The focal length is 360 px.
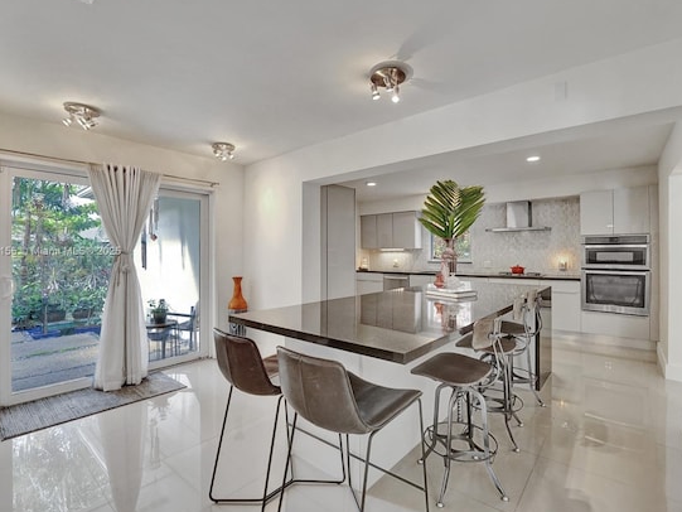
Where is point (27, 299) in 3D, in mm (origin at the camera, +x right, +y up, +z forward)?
(-2730, -378, 3360)

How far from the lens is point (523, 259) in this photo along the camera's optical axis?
5.79 metres

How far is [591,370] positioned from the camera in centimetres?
374

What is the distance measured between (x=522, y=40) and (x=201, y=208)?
373 cm

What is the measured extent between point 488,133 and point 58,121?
3.59 m

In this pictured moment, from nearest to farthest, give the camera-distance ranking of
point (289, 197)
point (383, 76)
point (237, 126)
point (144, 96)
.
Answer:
1. point (383, 76)
2. point (144, 96)
3. point (237, 126)
4. point (289, 197)

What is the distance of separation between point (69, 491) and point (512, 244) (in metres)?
5.98

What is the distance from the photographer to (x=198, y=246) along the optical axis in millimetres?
4475

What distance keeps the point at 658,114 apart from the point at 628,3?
703 mm

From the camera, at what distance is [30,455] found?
2.41 meters

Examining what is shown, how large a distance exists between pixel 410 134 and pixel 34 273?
350cm

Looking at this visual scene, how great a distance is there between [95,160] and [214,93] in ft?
5.60

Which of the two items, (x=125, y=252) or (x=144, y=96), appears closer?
(x=144, y=96)

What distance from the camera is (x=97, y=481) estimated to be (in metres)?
2.12

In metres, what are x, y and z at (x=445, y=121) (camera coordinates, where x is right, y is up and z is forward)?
(0.82, 1.04, 2.77)

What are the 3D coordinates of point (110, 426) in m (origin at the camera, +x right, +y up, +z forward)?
(-1.67, -1.25, 2.78)

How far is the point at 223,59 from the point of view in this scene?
2.21 meters

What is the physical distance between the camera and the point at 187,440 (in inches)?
100

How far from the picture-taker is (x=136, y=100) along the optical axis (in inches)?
110

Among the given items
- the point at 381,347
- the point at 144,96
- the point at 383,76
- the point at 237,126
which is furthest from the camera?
the point at 237,126

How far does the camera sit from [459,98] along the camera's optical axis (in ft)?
8.60

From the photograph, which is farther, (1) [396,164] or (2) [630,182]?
(2) [630,182]

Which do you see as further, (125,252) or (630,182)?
(630,182)
